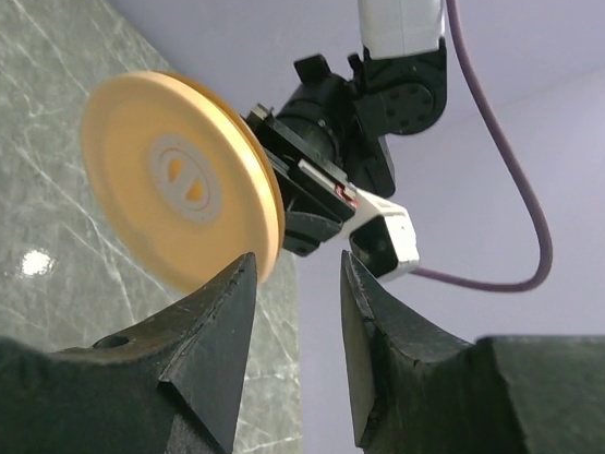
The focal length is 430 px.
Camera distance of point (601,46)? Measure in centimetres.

In camera coordinates, point (601,46) has a depth of 74.8 cm.

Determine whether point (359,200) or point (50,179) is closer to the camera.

Comparing point (359,200) with point (50,179), the nearer to the camera is point (359,200).

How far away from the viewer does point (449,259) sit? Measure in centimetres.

From the look of it, point (449,259) is 78.8 cm from the camera.

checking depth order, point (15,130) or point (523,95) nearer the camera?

In the depth comparison of point (15,130) and point (523,95), the closer one is point (15,130).

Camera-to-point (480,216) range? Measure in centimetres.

The camera is separated from point (480,216) by 79.6 cm.

